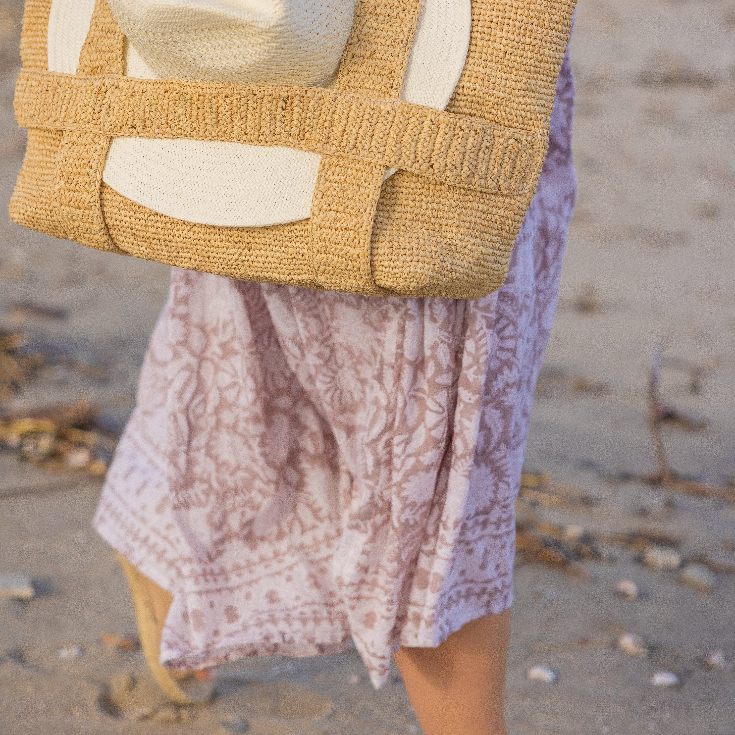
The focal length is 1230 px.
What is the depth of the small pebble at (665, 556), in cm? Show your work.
Opposite edges: (643, 555), (682, 561)
Physical size ≈ 9.0 cm
Size in pixels = sqrt((682 - 643)^2 + (561 - 555)^2) = 39 px
Distance from the camera = focal length * physical size / size in pixels = 1230 * 9.0 / 39 = 283.8 cm
